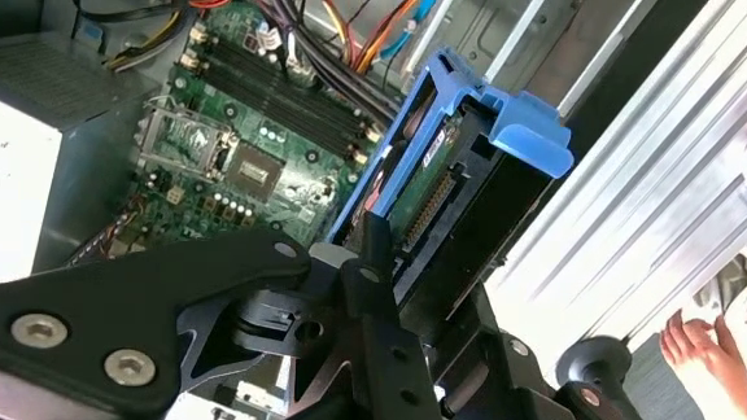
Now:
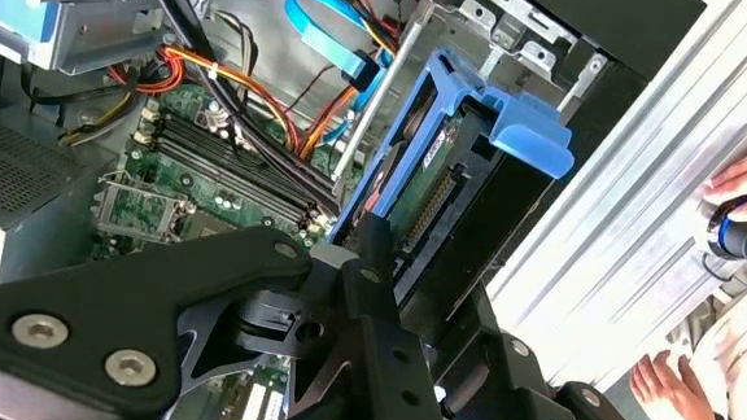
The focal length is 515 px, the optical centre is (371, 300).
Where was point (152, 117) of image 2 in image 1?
[200, 38]
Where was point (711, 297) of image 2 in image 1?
[742, 258]
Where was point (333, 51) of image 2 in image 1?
out of view
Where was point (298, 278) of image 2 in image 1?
on the gripper
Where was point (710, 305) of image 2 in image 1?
[741, 267]
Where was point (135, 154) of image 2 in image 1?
[179, 83]
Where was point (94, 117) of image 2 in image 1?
[138, 42]
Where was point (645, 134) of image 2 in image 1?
[699, 62]
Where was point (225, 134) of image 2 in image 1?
[273, 58]
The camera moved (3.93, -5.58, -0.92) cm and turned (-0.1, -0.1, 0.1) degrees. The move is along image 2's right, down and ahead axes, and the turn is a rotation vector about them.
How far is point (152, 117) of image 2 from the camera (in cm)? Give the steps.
Match in image 1: (200, 38)
Lens distortion: small
Corrected for the turn = (200, 38) rotated by (0.1, 0.1, -0.1) degrees = (200, 37)
Shift in y = 37 − 117 = -80 px
Pixels from centre = 37 − 300 = -263 px
Depth = (focal length × move down − pixels from centre × move ahead) / shift = (515 × (-5.58) − (-263) × (-0.92)) / (-80) = (-2873.7 − 241.96) / (-80) = -3115.66 / (-80) = 38.9 cm
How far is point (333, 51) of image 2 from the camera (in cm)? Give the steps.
Match in image 1: out of view, so can't triangulate
Estimated depth ≈ 21.8 cm
